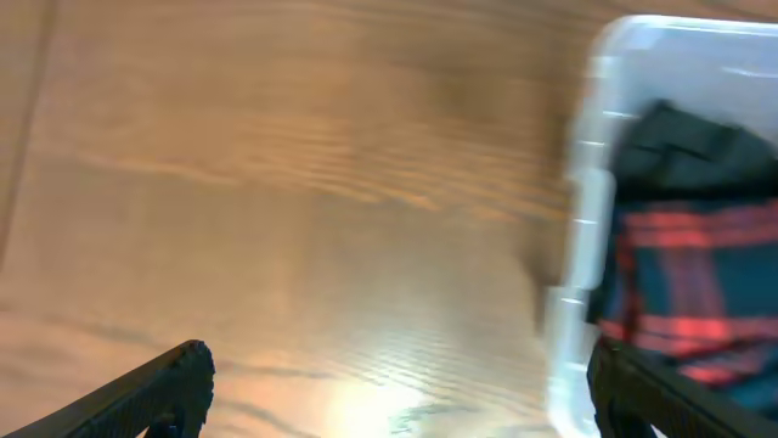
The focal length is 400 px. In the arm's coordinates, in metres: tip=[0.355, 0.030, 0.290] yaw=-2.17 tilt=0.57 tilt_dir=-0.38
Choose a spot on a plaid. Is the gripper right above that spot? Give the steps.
Plaid: pixel (693, 268)
Going straight down, the gripper lands at: (432, 284)
Offset right in the image ≈ 0.188 m
Offset up in the image ≈ 0.019 m
Image right, in the arm's axes = (cos(yaw), sin(yaw)) = (cos(-2.17), sin(-2.17)) = (-0.564, -0.826)
Image up, in the arm's axes = (-sin(yaw), cos(yaw)) = (0.826, -0.564)
Move = offset right × image right + offset up × image up = 0.188 × (-0.564, -0.826) + 0.019 × (0.826, -0.564) = (-0.090, -0.166) m
Goal = tip + move = (0.355, 0.030) + (-0.090, -0.166) = (0.265, -0.136) m
Length of the move = √((-0.090)² + (-0.166)²) = 0.189 m
Lined up (within 0.02 m)? 0.189 ≥ 0.02, so no
